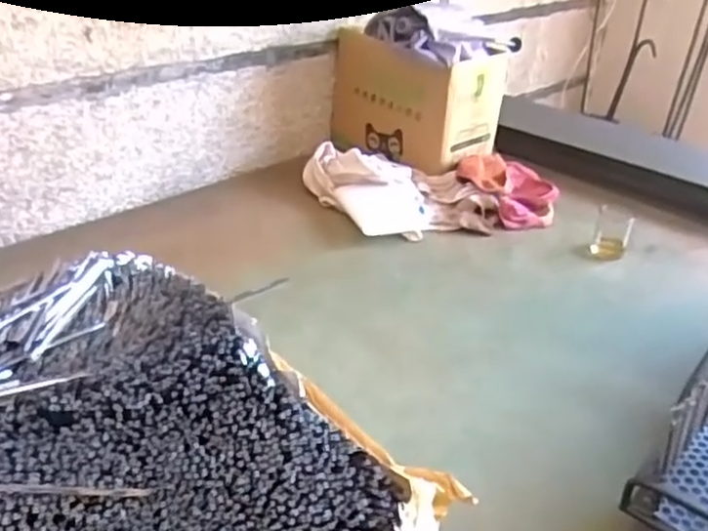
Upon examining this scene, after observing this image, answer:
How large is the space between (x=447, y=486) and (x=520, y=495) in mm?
137

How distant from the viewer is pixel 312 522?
0.518m

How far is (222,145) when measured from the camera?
1.301 metres

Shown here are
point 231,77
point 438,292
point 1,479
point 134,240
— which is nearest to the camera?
point 1,479

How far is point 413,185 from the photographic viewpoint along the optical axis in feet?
4.084

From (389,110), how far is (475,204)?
28.3 cm

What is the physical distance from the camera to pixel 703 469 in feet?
2.016

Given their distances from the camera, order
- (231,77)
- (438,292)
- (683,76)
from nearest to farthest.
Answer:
(438,292)
(231,77)
(683,76)

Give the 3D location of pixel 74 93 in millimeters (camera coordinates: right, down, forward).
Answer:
(-425, -262, 1060)

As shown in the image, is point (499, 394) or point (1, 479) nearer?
point (1, 479)

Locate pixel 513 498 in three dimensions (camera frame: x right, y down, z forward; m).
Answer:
(0.154, 0.225, 0.674)

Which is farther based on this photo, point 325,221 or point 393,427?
point 325,221

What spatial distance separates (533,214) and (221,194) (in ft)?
1.834

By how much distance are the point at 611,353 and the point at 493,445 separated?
22.2 centimetres

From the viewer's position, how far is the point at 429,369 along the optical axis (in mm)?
837

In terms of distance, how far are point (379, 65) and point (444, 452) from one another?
0.836 m

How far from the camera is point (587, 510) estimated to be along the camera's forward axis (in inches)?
25.98

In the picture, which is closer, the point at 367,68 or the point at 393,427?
the point at 393,427

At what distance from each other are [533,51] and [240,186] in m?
1.132

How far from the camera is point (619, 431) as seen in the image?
76.1 centimetres

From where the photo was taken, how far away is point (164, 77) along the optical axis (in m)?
1.163

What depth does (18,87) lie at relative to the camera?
99.7cm

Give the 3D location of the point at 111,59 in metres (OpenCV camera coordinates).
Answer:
(-0.375, -0.320, 1.079)
